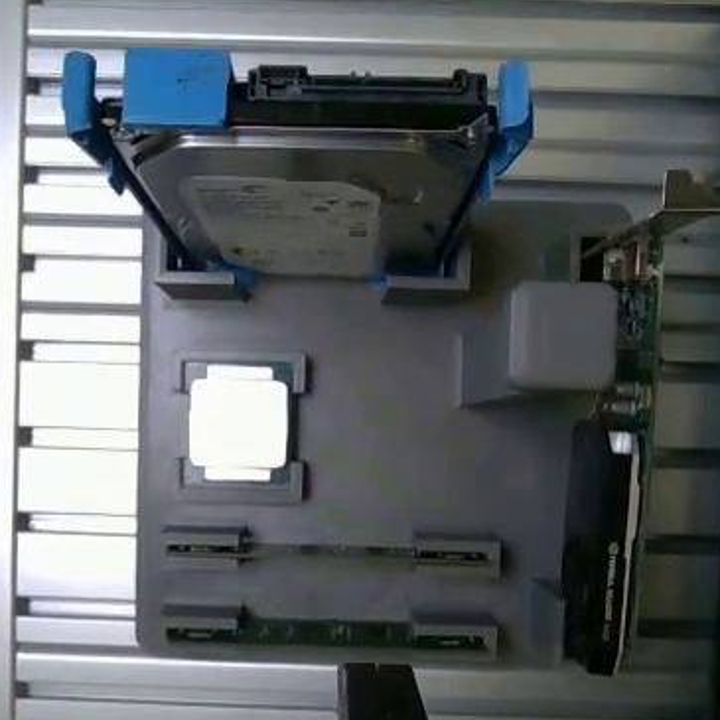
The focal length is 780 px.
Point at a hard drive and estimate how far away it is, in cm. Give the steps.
Location: (281, 172)
Edge pixels: (100, 162), (494, 177)
Apparent size = sqrt((494 - 100)**2 + (177 - 162)**2) = 394 px
True size ~ 11.0 cm
Depth = focal length * true size / apparent size = 780 * 11.0 / 394 = 21.8 cm
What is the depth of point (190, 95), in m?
0.191
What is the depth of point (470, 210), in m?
0.248
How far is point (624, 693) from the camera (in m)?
0.356
